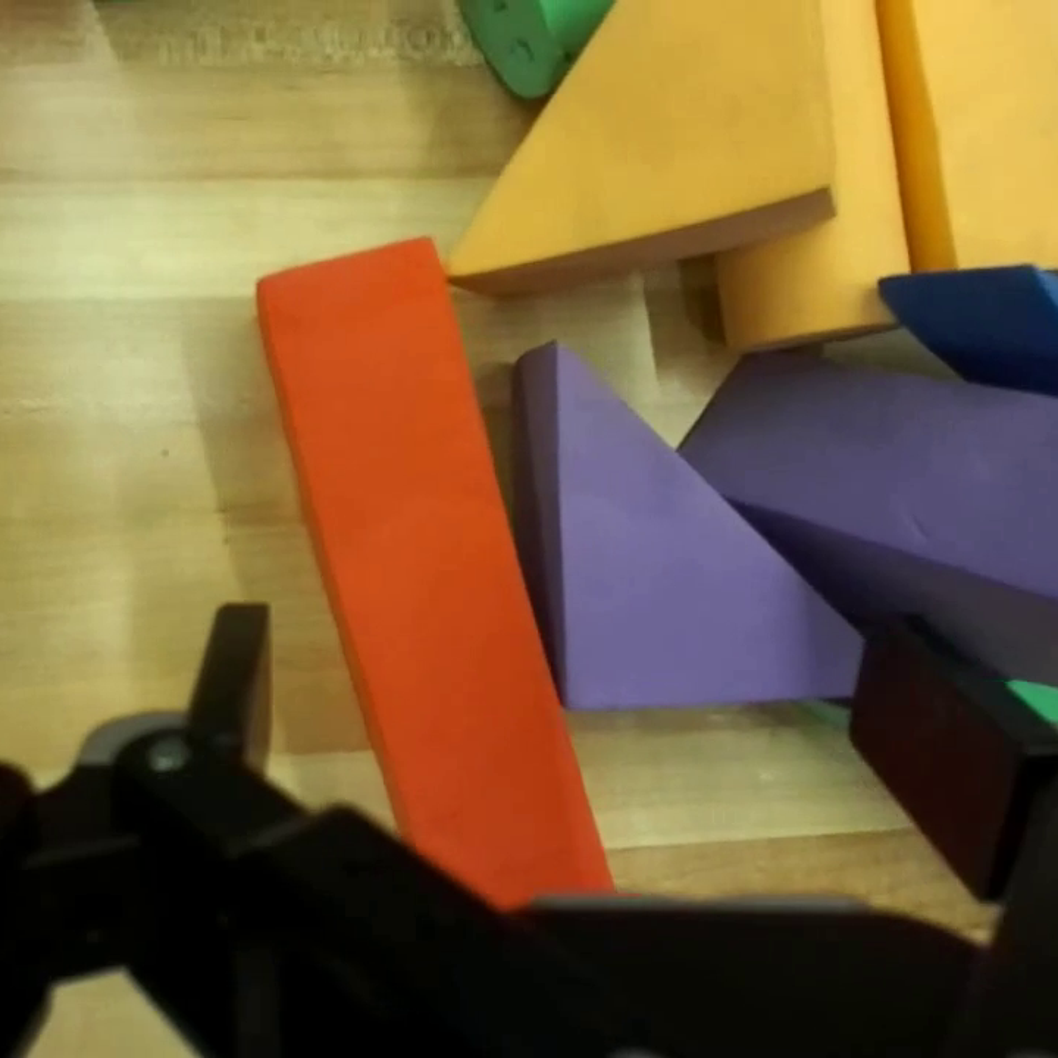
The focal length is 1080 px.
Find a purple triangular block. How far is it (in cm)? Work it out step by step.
Pixel: (676, 573)
Edges: (550, 662), (716, 494)
Size in pixels = sqrt((716 - 550)^2 + (662 - 494)^2) = 236 px
True size: about 4.8 cm
Depth = focal length * true size / size in pixels = 1080 * 4.8 / 236 = 22.0 cm
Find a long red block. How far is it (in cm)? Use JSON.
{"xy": [426, 573], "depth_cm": 21.2}
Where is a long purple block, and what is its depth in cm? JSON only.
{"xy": [1029, 501], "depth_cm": 18.6}
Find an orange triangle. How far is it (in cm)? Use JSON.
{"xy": [676, 131], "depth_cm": 19.4}
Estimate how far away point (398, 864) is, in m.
0.090
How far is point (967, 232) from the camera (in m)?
0.224
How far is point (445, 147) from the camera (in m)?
0.251
